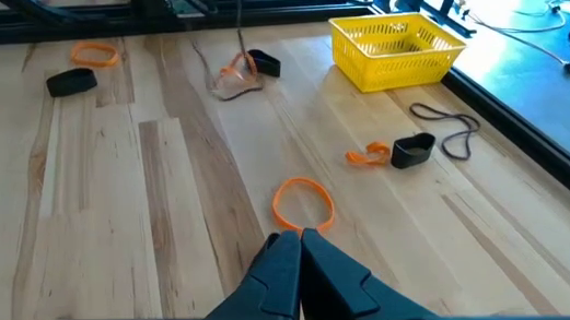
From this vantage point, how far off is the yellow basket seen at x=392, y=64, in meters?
It's about 0.436m away.
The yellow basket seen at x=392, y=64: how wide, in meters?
About 0.166m across.
